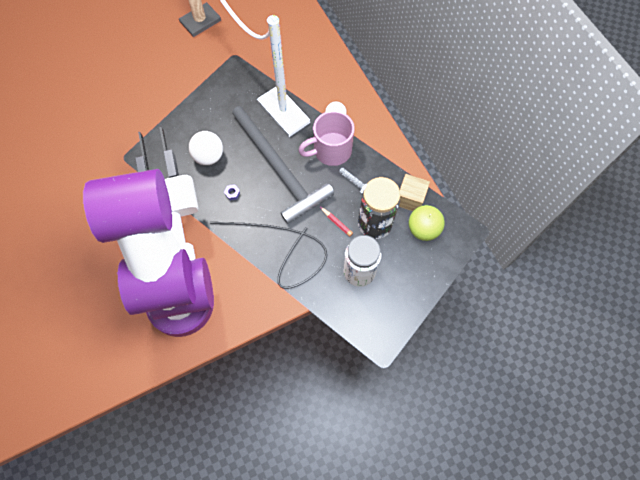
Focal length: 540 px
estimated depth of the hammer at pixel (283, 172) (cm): 107.4
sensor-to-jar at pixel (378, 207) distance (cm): 92.2
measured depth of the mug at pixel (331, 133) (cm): 113.1
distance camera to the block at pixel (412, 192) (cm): 103.1
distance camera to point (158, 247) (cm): 79.4
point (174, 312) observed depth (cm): 90.2
